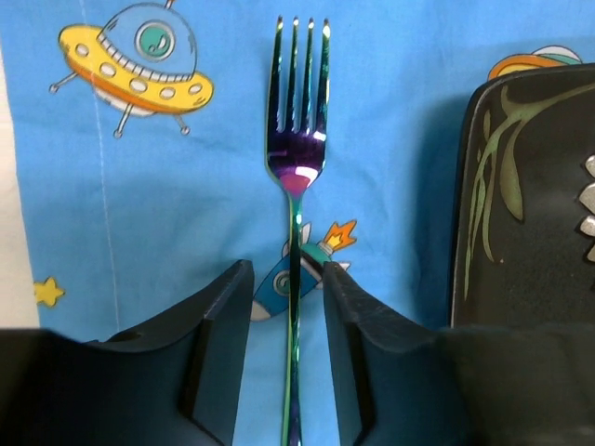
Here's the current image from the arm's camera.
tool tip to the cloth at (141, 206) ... 0.06 m
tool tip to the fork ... 0.05 m
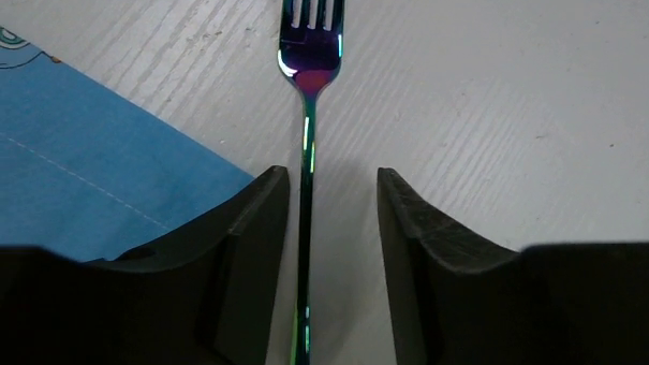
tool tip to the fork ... 0.04 m
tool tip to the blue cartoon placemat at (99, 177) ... 0.08 m
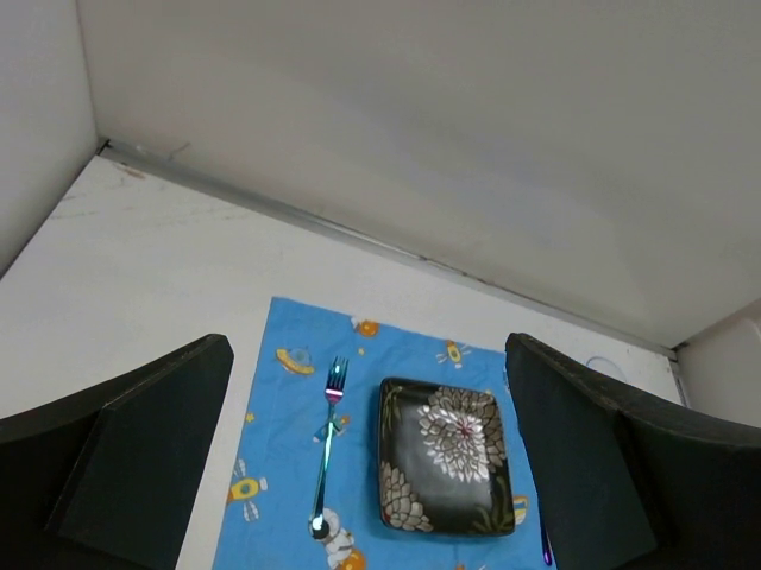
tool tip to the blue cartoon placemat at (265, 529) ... 0.44 m
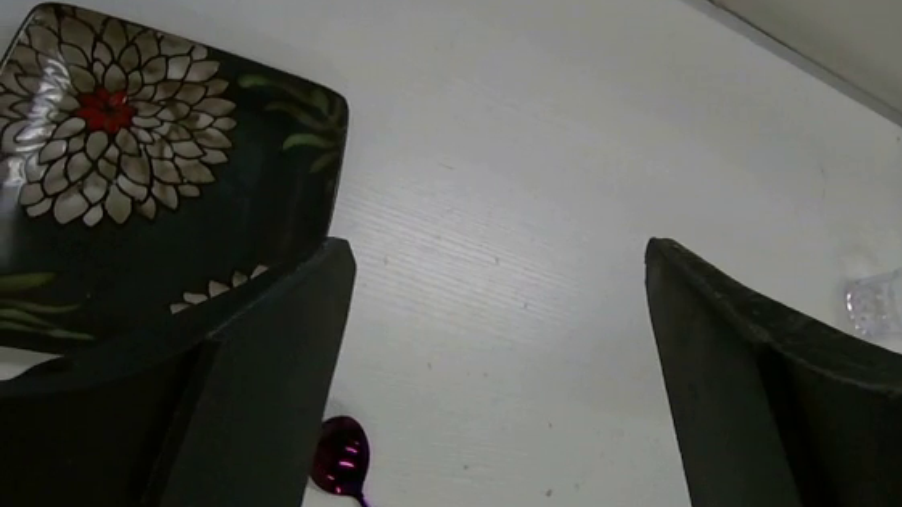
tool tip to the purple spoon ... 0.29 m
